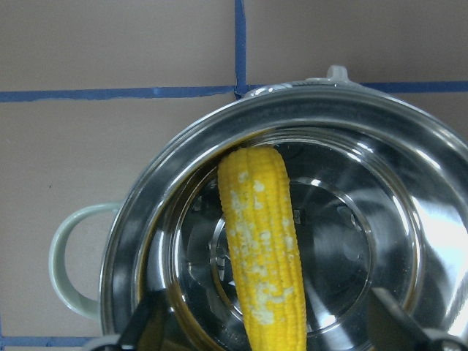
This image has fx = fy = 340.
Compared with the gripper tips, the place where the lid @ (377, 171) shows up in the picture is higher.
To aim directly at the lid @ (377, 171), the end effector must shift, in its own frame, up.
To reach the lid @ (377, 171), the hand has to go right.
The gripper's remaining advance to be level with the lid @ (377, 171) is 9.6 cm.
